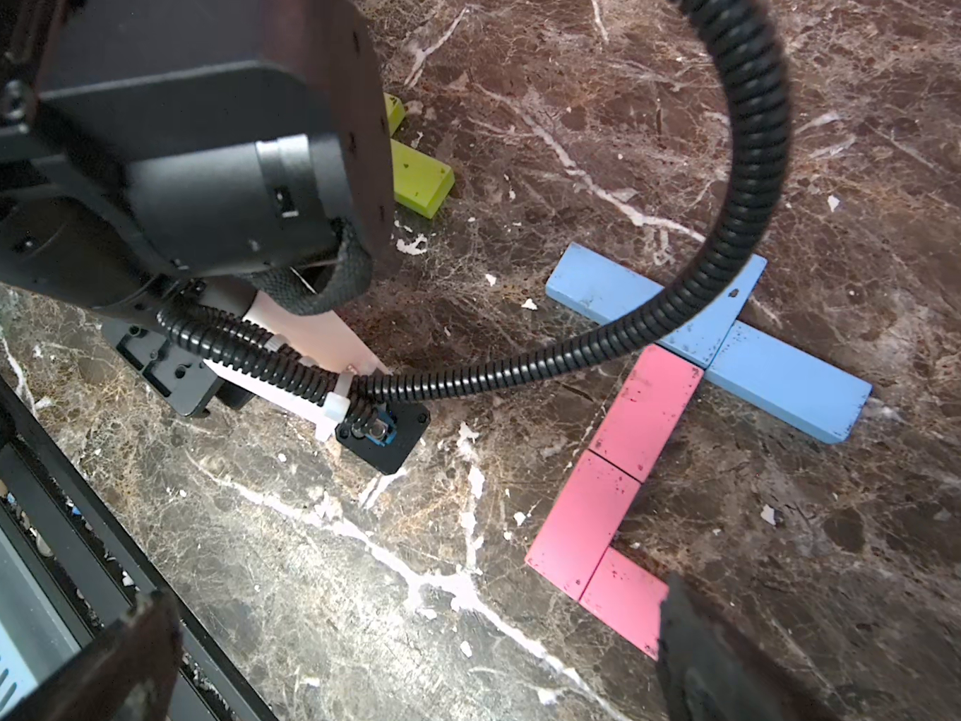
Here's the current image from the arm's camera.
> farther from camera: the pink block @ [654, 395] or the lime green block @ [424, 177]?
lime green block
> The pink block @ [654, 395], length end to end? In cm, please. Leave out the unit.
6.0
